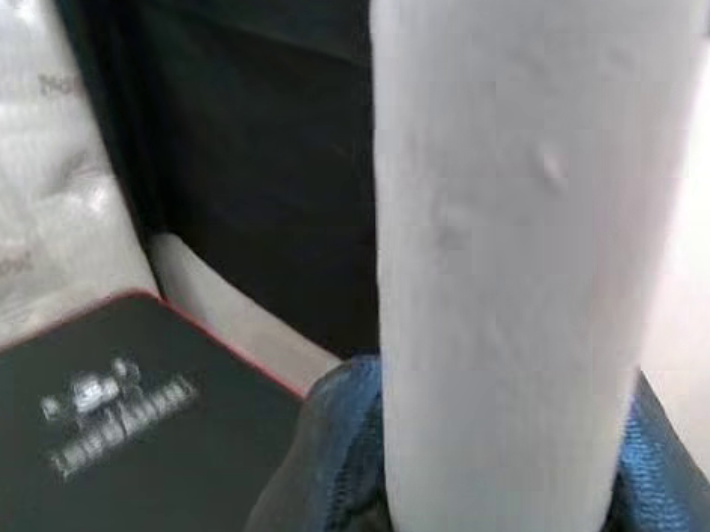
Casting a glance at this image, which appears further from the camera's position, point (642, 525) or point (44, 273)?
point (44, 273)

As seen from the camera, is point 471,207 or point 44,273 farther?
point 44,273

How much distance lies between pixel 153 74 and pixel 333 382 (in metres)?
0.876

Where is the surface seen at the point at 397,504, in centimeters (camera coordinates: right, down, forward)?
(0.4, 2.4, 6.4)

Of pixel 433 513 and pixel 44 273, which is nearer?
pixel 433 513

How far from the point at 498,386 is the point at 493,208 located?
0.056ft

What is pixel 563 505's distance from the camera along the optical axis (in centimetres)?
5.8

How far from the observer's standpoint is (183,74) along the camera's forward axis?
2.701 feet

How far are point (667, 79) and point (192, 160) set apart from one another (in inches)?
35.31

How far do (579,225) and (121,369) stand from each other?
0.741 metres

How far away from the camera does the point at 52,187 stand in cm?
89.3

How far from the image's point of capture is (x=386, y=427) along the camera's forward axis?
6.5 cm

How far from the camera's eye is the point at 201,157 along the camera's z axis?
0.879 metres

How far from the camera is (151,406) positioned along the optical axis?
676 mm

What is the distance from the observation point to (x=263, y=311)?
1014mm

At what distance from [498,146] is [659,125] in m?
0.014

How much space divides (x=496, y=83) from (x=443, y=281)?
1.9 centimetres

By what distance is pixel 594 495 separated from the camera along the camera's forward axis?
6.0cm

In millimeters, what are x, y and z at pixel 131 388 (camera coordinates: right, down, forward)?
(-244, 134, 701)

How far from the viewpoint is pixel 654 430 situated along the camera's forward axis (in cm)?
6.5

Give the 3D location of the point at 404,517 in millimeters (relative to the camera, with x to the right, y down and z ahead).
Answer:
(5, 26, 63)
